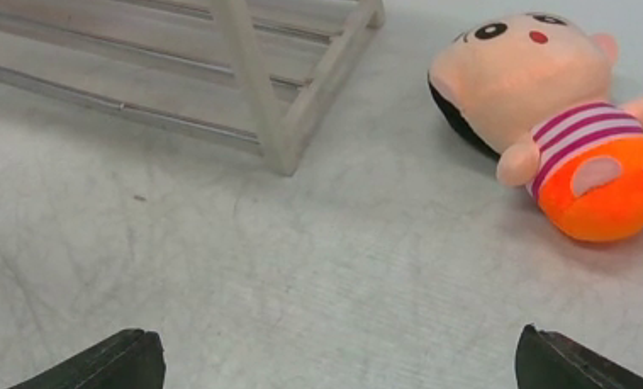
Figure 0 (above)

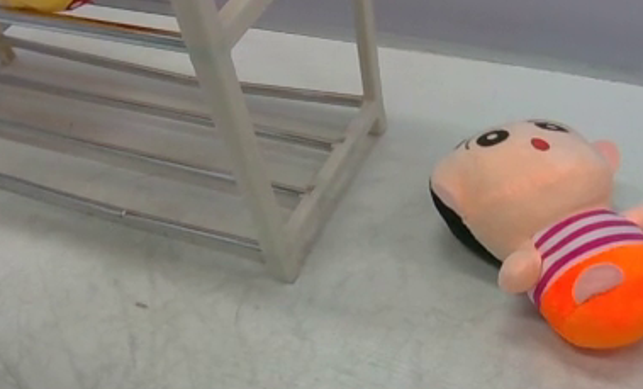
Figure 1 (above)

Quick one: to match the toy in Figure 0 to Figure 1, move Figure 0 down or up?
down

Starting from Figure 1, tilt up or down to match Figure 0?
down

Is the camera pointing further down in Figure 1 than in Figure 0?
no

